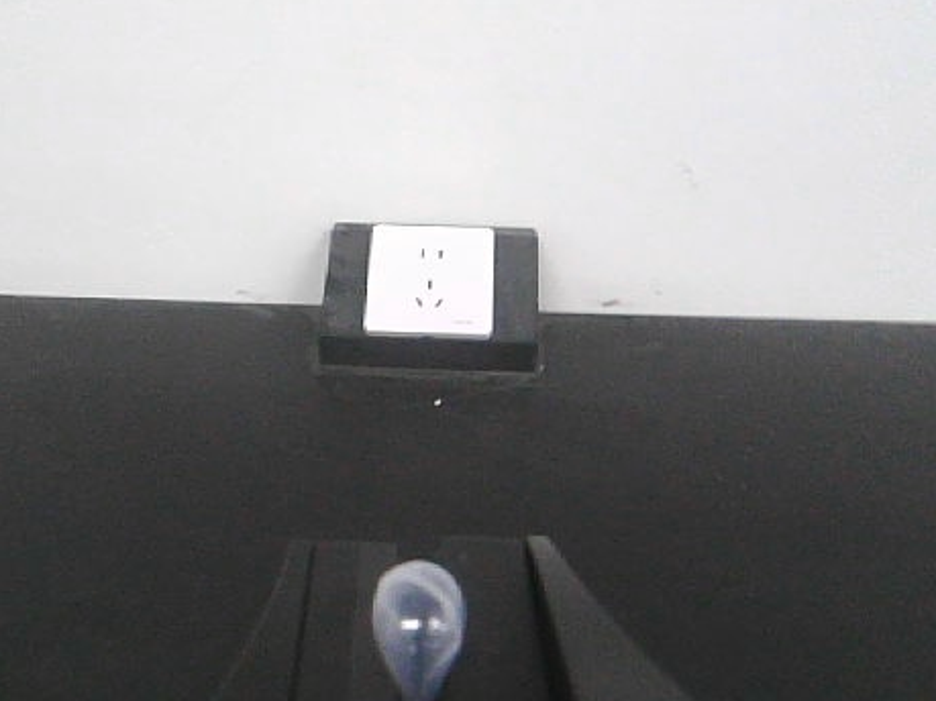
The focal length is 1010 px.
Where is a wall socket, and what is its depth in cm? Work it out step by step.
Position in the image: (429, 286)
Edge pixels: (367, 279), (495, 283)
Size in the image = √((495 - 367)² + (283 - 279)²) = 128 px
Real size ≈ 8.8 cm
Depth = focal length · real size / size in the image = 1010 · 8.8 / 128 = 69.4 cm
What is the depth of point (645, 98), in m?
0.668
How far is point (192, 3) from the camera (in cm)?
65.4
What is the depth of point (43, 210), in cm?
73.6
